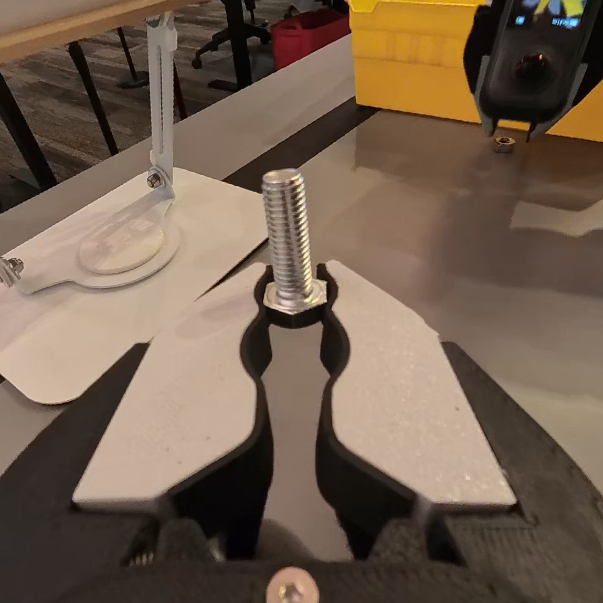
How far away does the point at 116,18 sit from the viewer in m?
0.21

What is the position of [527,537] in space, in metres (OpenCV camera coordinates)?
(0.031, 0.032, 0.059)

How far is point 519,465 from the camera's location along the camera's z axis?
0.224 ft

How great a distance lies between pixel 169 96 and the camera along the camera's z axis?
0.945 feet

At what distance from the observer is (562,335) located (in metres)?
0.24

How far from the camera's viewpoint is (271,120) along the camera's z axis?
1.556 ft

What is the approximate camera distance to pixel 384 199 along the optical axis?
0.35 m

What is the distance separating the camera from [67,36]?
194mm

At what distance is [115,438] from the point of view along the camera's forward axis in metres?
0.07

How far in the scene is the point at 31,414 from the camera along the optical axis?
228 mm
